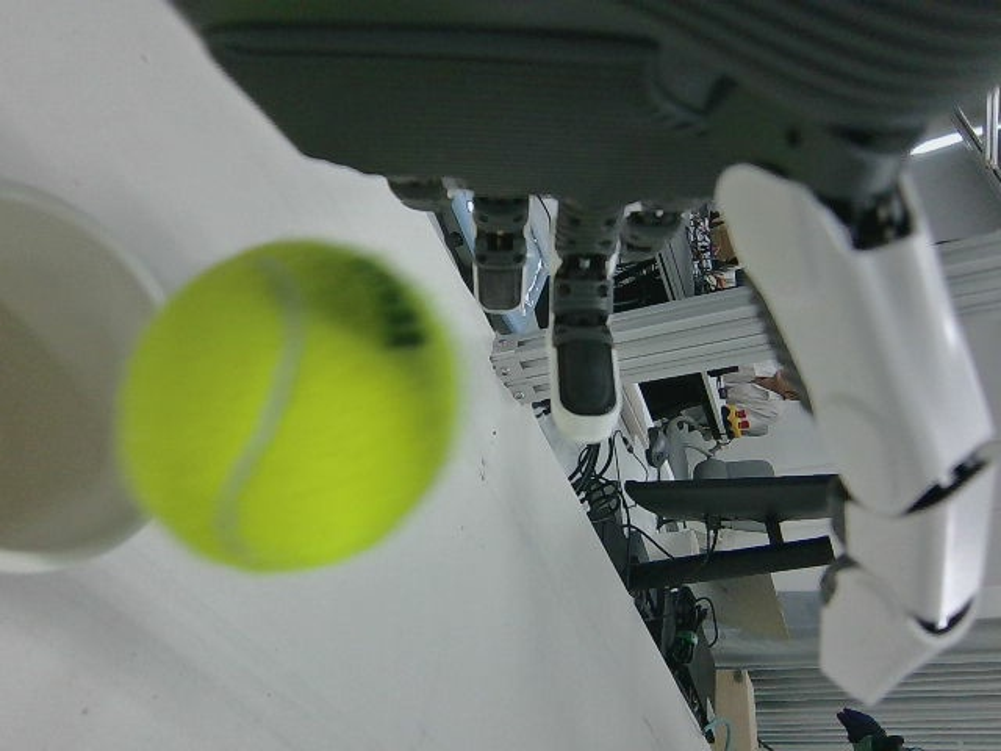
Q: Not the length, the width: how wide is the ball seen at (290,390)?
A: about 2.6 inches
